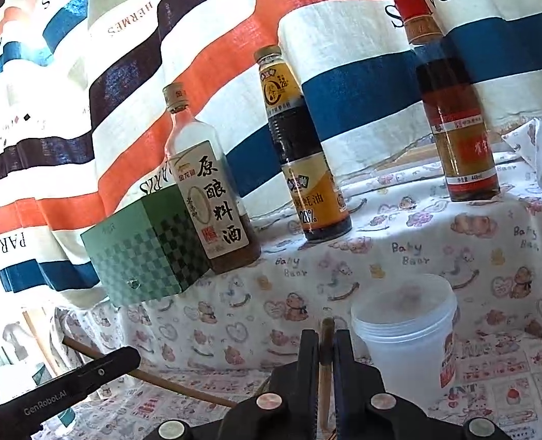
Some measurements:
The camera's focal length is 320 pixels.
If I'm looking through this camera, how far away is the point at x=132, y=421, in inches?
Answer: It's 14.4 inches away.
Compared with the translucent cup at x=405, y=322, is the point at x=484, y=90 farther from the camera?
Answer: yes
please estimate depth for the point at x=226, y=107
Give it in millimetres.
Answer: Approximately 399 millimetres.
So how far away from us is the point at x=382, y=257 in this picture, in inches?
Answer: 12.1 inches or so.
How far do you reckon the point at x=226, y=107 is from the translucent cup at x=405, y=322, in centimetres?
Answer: Just about 33.4 centimetres.
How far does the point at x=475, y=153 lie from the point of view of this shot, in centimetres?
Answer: The depth is 27.7 centimetres.
